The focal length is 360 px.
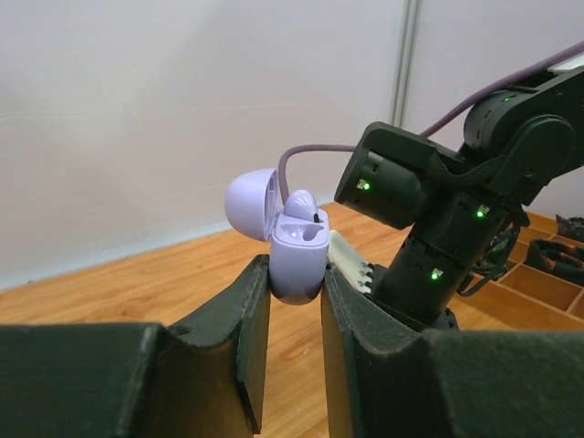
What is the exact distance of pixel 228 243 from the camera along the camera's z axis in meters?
0.679

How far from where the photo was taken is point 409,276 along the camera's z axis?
281 mm

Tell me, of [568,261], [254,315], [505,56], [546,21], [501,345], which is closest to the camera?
[501,345]

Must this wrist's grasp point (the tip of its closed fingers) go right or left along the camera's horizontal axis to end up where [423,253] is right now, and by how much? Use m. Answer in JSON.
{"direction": "right", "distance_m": 0.098}

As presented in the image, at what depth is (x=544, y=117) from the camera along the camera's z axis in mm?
216

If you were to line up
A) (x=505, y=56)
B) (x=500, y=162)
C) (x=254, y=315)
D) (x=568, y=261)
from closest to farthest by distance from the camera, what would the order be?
(x=254, y=315)
(x=500, y=162)
(x=568, y=261)
(x=505, y=56)

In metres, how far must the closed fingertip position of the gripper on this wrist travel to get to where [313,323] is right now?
0.069

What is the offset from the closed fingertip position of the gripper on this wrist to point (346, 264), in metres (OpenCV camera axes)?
(0.044, 0.019, 0.170)

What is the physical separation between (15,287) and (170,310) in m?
0.248

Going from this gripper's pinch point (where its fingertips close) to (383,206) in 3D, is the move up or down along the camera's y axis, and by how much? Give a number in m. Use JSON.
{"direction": "up", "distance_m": 0.030}

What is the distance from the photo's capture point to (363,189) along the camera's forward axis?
0.261 m

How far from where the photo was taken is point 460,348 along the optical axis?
33mm

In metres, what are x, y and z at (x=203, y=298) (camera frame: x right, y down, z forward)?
(-0.138, 0.111, 0.518)

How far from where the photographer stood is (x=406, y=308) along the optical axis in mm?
284

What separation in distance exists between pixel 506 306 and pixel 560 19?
0.551 meters

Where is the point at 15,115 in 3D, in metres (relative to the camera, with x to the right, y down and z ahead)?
(-0.389, -0.147, 0.486)

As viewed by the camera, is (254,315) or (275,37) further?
(275,37)

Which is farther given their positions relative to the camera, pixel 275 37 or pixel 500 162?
pixel 275 37

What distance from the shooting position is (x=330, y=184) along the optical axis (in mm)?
910

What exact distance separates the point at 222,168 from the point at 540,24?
67.2cm

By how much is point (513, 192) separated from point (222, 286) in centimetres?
42.4

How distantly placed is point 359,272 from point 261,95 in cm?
50.3

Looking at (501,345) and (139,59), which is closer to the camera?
(501,345)

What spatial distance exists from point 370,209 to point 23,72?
1.672 feet

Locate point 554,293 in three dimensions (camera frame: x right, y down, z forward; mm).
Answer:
(370, 102, 507)

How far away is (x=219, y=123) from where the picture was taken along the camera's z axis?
67.2 centimetres

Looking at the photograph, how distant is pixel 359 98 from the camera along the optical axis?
2.856 ft
